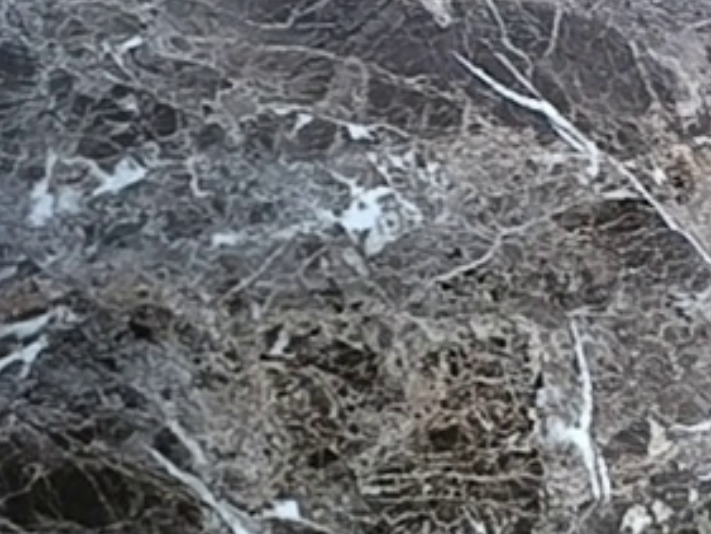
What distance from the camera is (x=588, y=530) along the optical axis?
31.2 centimetres

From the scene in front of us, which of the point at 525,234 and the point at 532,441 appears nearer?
the point at 532,441

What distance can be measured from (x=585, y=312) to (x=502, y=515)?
0.303 ft

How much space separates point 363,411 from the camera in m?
0.293

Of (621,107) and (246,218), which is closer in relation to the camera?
(246,218)

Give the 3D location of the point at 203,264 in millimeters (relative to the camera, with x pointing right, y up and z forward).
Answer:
(-51, 1, 288)

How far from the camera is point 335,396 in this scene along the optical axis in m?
0.291

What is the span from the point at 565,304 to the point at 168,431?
16.7cm

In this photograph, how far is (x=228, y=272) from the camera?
291 millimetres

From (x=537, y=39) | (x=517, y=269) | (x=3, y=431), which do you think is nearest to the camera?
(x=3, y=431)

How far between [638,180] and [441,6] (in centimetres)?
12.0

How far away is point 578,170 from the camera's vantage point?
0.373 m

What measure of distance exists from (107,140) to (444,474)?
6.49 inches

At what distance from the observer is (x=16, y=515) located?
236 millimetres

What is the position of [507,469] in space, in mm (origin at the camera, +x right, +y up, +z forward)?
(56, -73, 308)

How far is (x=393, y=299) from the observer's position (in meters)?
0.313

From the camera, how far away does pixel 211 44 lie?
321 mm

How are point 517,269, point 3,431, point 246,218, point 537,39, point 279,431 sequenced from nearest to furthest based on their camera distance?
point 3,431
point 279,431
point 246,218
point 517,269
point 537,39

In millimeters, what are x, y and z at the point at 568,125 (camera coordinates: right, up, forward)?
(97, 62, 381)

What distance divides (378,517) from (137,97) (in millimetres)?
169

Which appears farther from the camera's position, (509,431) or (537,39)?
(537,39)

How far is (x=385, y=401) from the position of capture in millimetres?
298

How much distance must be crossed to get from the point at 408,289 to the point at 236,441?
0.086m
